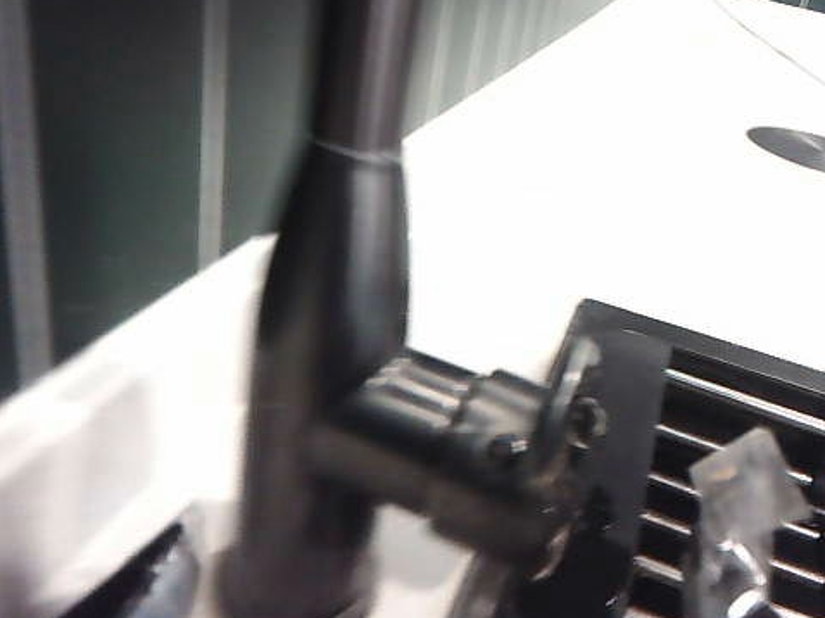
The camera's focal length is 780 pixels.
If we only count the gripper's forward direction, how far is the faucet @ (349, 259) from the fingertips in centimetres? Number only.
8.5
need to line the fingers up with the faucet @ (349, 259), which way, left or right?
left
